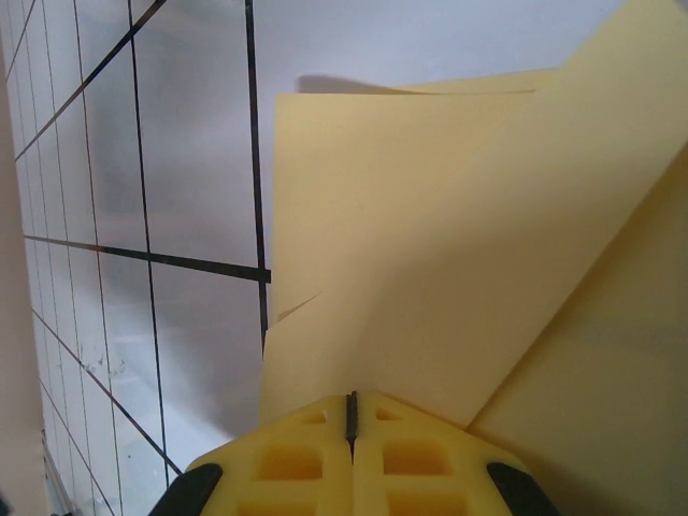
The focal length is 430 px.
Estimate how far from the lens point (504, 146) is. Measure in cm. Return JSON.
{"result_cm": 6.5}
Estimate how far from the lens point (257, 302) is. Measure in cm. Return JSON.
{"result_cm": 12.8}
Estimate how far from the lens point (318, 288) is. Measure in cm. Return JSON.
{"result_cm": 10.3}
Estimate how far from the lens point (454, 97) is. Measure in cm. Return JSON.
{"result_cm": 7.2}
